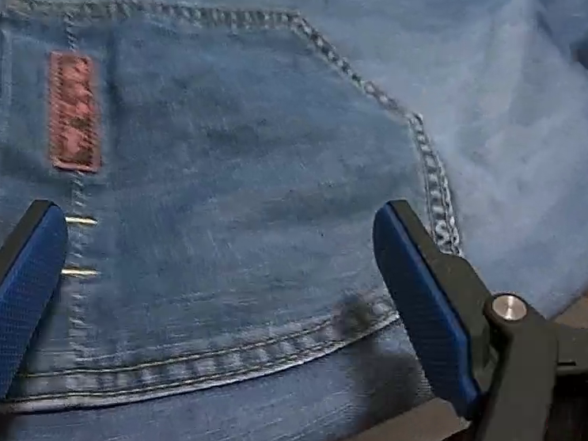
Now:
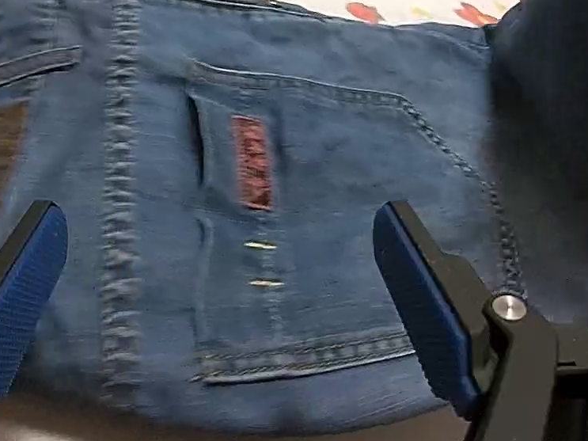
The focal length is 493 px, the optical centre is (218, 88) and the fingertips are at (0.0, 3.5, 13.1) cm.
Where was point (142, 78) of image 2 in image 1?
out of view
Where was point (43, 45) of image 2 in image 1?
out of view
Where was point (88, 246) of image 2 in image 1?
out of view
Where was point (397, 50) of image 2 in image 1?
out of view
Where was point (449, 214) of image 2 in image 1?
[356, 161]
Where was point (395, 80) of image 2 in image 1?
out of view
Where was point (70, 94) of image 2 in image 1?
out of view
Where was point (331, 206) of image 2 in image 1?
[179, 160]
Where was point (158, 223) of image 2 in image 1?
out of view
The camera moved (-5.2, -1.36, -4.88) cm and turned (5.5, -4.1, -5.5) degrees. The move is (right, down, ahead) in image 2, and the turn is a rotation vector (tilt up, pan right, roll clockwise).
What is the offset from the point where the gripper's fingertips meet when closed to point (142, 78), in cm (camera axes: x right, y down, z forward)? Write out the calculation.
In image 1: out of view, so can't triangulate
Estimated depth: about 22.2 cm
Right of the camera = (x - centre x) * depth / focal length = (142 - 218) * 22.2 / 493 = -3.4 cm
Down from the camera = (y - centre y) * depth / focal length = (78 - 88) * 22.2 / 493 = -0.5 cm
From the fingertips = (right, down, depth) - fingertips = (-3.4, -0.5, 22.2) - (0.0, 3.5, 13.1) = (-3.4, -4.0, 9.1) cm
Between the fingers? no
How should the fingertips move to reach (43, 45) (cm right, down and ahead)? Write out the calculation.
In image 1: out of view, so can't triangulate
Estimated depth: about 23.1 cm
Right of the camera: about -8.6 cm
Down from the camera: about -2.1 cm
From the fingertips = (right, down, depth) - fingertips = (-8.6, -2.1, 23.1) - (0.0, 3.5, 13.1) = (-8.6, -5.6, 10.0) cm
Between the fingers? no
